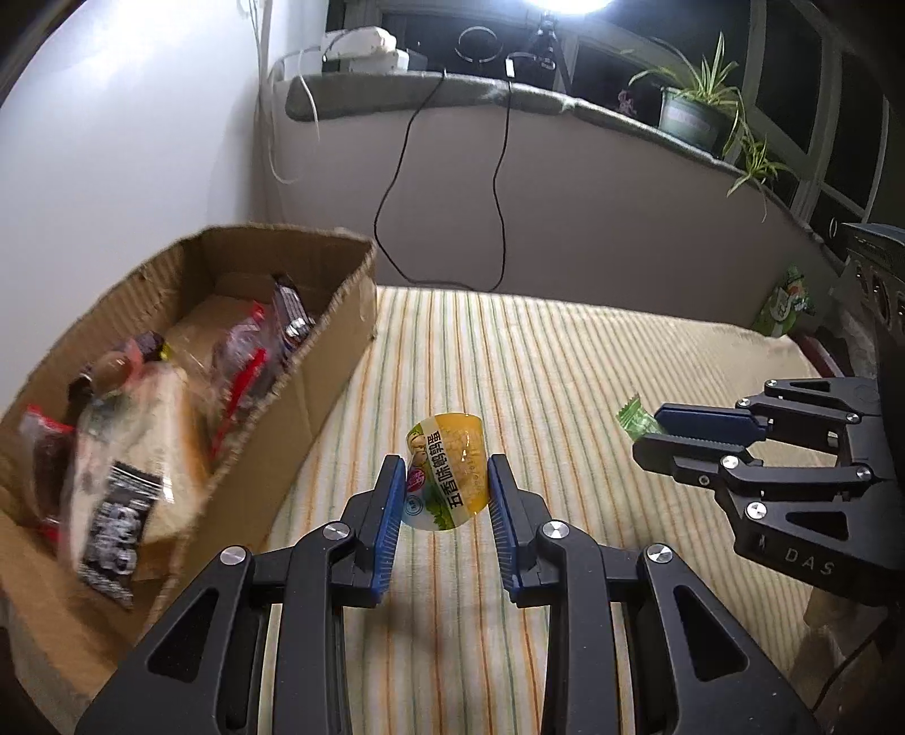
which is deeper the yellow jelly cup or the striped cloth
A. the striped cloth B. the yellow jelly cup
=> A
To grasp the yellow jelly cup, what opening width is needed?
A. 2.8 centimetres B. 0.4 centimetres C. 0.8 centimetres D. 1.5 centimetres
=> A
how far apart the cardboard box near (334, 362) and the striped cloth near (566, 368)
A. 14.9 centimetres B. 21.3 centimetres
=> A
